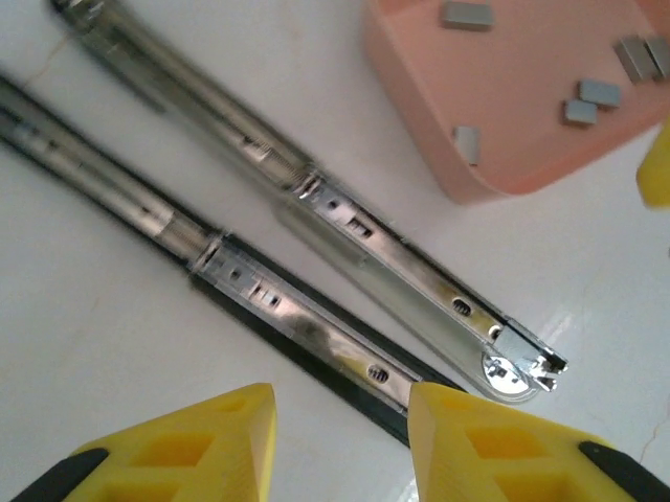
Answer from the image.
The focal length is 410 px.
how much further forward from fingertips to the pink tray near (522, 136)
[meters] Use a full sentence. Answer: For the fingertips to be even with the pink tray near (522, 136), the arm must advance 0.157 meters.
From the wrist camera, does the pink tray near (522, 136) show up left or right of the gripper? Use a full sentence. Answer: To line up with the pink tray near (522, 136), the gripper must shift right.
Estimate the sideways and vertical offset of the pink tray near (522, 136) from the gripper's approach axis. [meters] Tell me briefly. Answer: It's 0.098 meters right and 0.032 meters up.
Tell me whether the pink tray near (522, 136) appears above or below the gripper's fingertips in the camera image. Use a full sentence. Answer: The pink tray near (522, 136) appears above the gripper's fingertips in the camera image.
